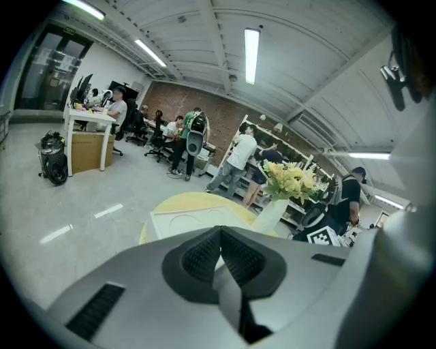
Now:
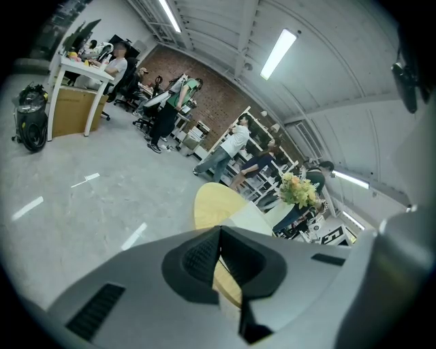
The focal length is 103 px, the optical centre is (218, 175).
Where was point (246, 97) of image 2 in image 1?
[242, 107]
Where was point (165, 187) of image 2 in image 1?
hidden
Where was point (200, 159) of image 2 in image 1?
[212, 177]
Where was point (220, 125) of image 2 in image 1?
[224, 140]
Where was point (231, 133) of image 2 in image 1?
[235, 145]
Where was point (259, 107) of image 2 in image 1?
[258, 112]
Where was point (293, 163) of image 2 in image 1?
[308, 159]
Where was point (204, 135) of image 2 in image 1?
[211, 153]
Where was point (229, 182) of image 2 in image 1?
[245, 193]
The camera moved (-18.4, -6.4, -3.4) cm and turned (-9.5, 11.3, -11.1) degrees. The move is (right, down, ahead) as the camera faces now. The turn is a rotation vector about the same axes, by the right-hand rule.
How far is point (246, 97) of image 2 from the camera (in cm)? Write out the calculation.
Match in image 1: (242, 107)
Lens distortion: too large to triangulate
Estimated depth ≈ 265.3 cm
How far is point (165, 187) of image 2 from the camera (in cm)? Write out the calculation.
Match in image 1: hidden, so can't triangulate
Estimated depth ≈ 126.2 cm
